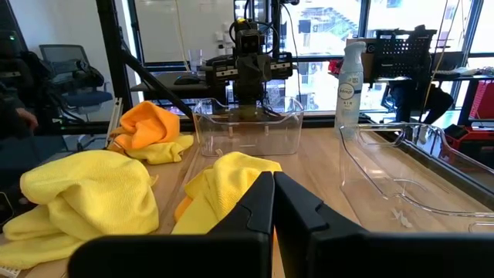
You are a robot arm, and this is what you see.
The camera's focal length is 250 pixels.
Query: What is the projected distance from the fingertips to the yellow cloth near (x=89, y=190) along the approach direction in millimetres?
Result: 194
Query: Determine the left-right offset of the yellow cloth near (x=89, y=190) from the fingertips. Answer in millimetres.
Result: left: 228
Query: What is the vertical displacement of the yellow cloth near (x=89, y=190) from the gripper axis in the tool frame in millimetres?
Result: down: 125
